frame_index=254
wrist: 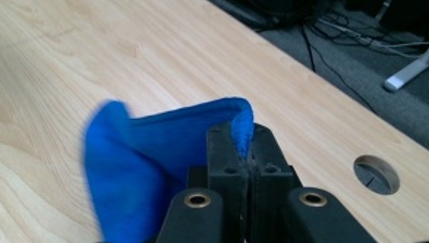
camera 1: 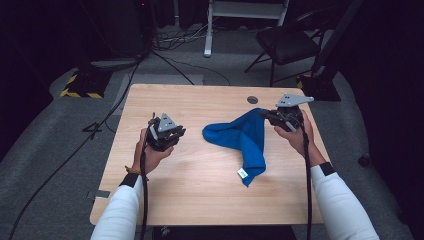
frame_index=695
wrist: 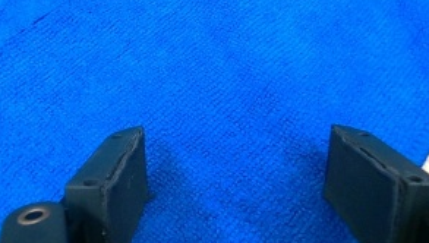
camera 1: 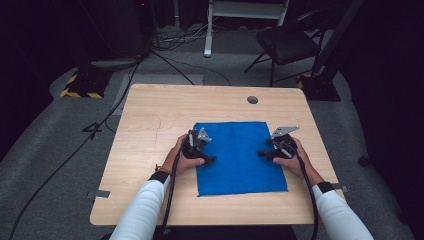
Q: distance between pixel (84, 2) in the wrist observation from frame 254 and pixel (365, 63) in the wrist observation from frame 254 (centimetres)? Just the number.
157.1
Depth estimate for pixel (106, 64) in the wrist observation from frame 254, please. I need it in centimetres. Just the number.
38.8
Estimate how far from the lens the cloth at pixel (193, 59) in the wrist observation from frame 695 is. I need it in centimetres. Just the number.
11.7
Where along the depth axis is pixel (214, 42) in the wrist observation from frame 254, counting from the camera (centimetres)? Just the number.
45.3
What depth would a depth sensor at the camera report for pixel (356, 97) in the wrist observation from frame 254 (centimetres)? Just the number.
148.7
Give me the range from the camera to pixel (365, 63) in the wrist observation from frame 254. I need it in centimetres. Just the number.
168.7
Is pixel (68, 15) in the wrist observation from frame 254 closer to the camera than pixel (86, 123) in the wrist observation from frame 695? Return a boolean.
False
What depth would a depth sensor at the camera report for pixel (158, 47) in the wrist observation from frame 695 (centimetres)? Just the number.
12.1
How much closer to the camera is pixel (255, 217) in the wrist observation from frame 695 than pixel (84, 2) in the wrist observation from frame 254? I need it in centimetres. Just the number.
38.5
